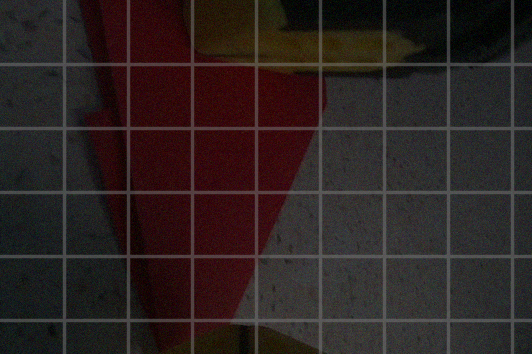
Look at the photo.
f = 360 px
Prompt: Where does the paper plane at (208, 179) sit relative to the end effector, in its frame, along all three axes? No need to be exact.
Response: left by 0.01 m, up by 0.03 m, forward by 0.04 m

